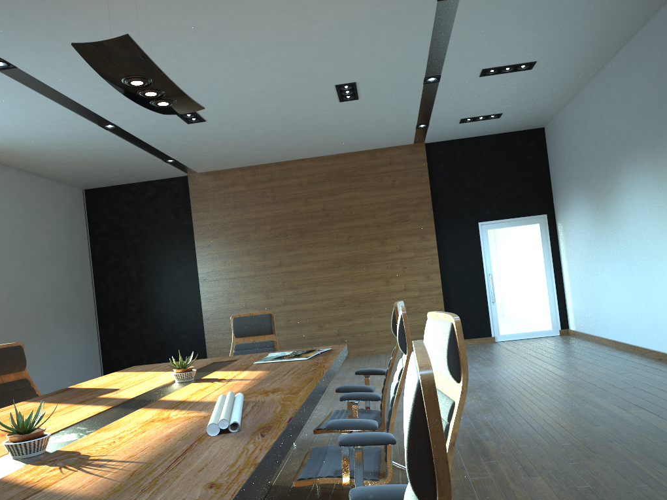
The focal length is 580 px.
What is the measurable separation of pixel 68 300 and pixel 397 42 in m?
7.39

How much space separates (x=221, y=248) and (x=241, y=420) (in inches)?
350

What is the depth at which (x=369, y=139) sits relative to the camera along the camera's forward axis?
9.90 metres

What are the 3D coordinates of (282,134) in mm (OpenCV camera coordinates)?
(-782, -1771, 9029)

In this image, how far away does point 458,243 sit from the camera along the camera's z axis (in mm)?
10464

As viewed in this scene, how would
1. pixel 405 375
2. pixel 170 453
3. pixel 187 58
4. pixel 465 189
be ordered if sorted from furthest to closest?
pixel 465 189 → pixel 187 58 → pixel 405 375 → pixel 170 453

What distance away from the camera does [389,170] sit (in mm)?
10567

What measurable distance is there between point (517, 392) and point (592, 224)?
3821 mm

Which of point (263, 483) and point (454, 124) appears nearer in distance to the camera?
point (263, 483)

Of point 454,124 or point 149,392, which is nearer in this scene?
point 149,392

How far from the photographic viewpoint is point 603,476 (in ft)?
10.7

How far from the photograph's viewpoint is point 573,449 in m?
3.81

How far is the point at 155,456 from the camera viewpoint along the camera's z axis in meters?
1.71

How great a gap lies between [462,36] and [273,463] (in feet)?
18.1

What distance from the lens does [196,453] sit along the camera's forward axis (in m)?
1.69

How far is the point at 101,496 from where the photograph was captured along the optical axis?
1386 millimetres

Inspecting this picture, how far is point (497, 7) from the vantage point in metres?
5.57

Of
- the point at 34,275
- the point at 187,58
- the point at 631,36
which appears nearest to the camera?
the point at 187,58

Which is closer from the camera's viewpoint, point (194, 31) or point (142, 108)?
point (194, 31)

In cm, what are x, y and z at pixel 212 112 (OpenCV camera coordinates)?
(-157, -178, 760)

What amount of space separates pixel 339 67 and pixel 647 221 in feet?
13.1

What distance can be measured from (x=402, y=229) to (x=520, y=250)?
2.14m

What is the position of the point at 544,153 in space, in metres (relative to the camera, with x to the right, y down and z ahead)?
(3.76, -1.72, 10.41)
